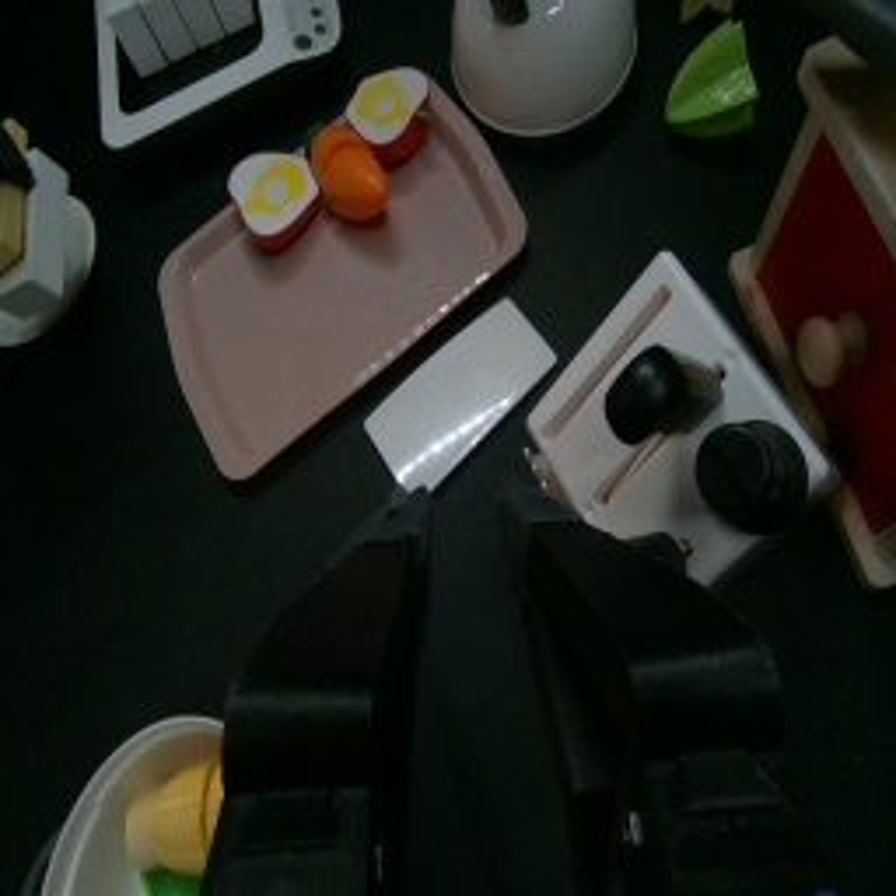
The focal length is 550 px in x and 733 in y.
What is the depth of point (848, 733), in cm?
24.7
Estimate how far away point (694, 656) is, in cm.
7.4
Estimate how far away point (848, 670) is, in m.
0.254
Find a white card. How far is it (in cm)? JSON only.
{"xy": [463, 393], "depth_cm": 32.8}
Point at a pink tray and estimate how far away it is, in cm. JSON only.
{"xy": [334, 316], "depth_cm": 35.9}
